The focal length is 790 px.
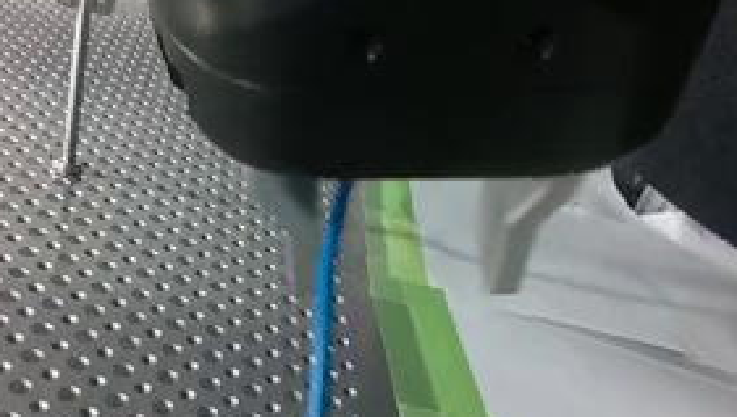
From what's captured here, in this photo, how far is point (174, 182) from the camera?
52.9 centimetres

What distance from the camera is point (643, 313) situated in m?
0.59

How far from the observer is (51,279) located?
1.319ft

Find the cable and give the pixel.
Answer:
(323,352)

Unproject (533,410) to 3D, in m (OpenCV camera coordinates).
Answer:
(0.090, 0.111, 0.435)

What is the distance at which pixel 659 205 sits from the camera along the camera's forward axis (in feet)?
2.73

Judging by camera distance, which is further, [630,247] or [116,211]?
[630,247]

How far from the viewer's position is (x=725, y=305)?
644mm

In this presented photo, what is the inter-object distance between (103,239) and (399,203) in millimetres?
238

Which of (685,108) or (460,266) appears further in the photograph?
(685,108)

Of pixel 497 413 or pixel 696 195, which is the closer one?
pixel 497 413

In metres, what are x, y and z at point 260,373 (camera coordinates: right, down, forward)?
(-0.053, 0.081, 0.387)

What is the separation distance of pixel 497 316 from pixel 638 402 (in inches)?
3.85

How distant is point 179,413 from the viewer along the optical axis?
0.35 m

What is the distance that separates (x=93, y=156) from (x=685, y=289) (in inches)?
18.39

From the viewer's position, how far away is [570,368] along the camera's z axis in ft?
1.59

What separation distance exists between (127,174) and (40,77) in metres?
0.15

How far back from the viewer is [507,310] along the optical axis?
52.1 cm
